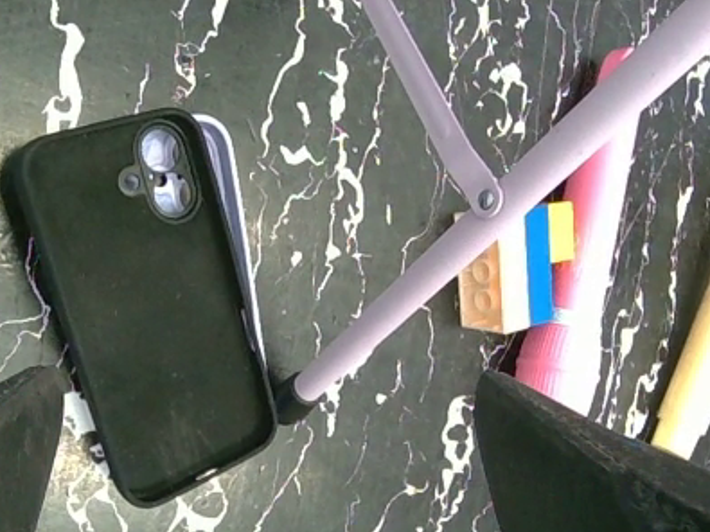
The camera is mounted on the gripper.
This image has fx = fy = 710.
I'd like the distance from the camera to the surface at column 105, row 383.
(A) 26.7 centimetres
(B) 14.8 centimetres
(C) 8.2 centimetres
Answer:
(A)
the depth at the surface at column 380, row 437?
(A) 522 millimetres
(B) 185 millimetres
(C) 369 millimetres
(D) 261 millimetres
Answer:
(C)
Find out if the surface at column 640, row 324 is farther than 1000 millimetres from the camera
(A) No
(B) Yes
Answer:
(A)
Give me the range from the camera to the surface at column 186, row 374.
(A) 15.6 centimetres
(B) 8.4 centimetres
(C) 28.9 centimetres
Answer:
(C)
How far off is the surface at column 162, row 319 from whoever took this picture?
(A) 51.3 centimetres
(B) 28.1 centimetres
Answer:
(B)
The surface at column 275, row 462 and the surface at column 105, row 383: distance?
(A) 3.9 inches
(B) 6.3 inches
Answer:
(A)
